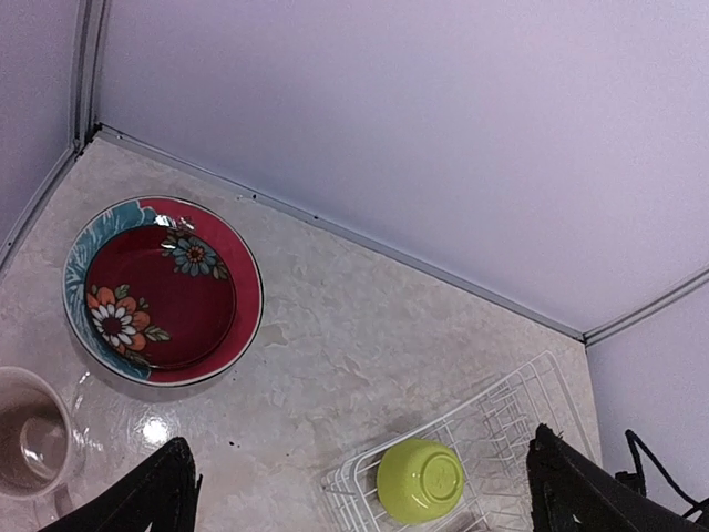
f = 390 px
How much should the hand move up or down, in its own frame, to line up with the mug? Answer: down 18 centimetres
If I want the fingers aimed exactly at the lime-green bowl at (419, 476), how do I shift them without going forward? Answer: right 7 centimetres, down 28 centimetres
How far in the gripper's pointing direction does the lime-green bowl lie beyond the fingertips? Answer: 18 centimetres
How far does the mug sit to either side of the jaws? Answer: left 31 centimetres
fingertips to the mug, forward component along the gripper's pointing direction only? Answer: 10 centimetres
